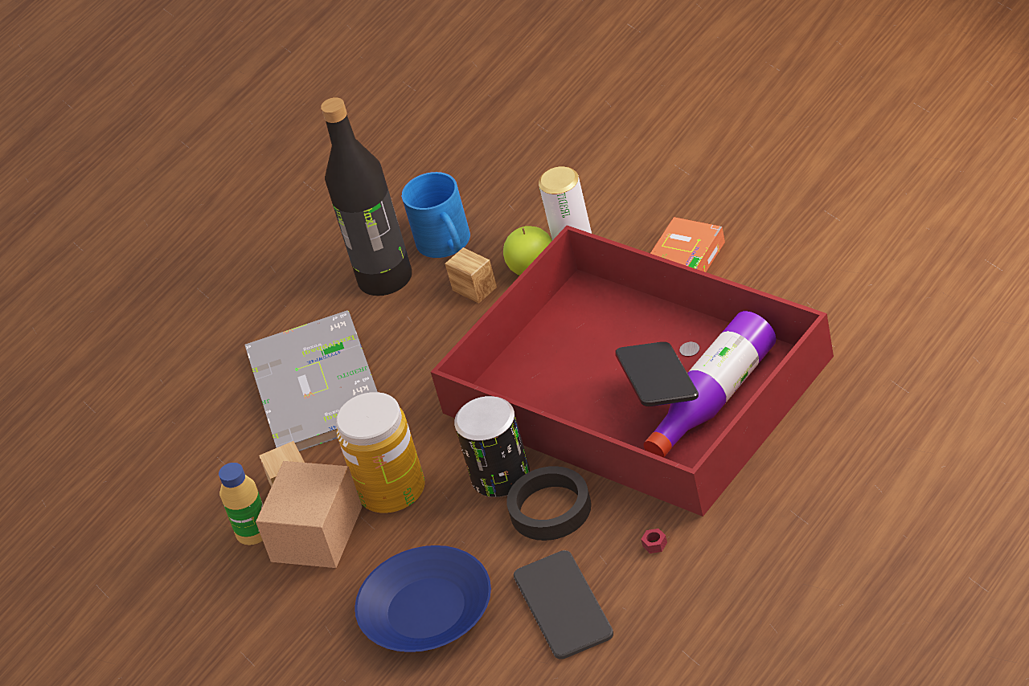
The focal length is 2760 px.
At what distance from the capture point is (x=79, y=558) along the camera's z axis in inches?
136.17

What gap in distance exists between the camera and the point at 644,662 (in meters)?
3.163

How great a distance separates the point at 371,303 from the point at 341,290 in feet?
0.183

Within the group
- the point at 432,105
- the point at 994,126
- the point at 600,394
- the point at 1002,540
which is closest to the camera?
the point at 1002,540

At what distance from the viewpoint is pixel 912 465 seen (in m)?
3.302

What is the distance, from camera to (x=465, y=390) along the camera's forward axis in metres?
3.450

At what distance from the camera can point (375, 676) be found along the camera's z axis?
10.581 ft

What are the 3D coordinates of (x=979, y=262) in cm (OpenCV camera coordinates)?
(59.4, -10.3, 353.2)

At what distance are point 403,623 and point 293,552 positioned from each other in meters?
0.183

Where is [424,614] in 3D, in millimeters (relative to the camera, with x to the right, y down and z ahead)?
(-106, 322, 3274)

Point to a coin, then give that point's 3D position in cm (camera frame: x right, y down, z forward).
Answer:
(689, 349), at (22.2, 0.8, 351.2)

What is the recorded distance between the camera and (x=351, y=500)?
11.137 ft

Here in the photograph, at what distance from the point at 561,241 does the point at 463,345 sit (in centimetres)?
21.6

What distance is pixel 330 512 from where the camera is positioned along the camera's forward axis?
3.335 metres

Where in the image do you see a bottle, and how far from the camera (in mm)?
(240, 503), 3368 mm

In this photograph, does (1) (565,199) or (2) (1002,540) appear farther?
(1) (565,199)

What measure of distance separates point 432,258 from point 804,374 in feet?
1.953

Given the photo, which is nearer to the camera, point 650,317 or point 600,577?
point 600,577

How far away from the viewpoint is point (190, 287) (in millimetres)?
3796
